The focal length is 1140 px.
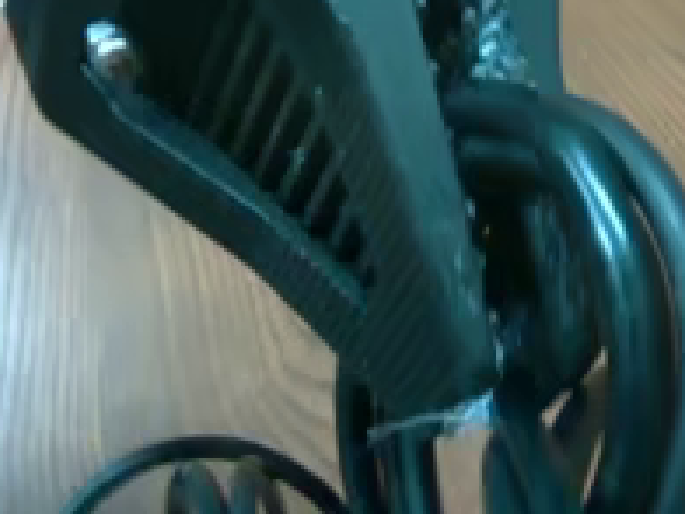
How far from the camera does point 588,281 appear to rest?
0.333 feet

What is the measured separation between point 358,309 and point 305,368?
50.6 centimetres

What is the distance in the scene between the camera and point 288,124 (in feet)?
0.421

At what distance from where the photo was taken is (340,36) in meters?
0.112

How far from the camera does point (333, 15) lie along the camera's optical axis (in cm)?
11.2

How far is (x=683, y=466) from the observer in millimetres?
95

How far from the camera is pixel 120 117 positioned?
145 mm

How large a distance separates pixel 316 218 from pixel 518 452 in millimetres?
36

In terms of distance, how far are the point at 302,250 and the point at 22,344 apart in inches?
23.12

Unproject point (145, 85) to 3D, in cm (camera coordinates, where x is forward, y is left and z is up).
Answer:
(14.6, 2.3, 2.1)

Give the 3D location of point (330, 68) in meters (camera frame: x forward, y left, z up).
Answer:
(0.114, 0.001, 0.018)

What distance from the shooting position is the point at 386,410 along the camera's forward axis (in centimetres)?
12.5

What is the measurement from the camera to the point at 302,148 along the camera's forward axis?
126 mm

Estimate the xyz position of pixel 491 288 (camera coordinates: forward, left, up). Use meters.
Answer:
(0.116, -0.015, -0.003)

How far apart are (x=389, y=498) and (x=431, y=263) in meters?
0.035

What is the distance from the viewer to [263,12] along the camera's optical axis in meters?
0.120
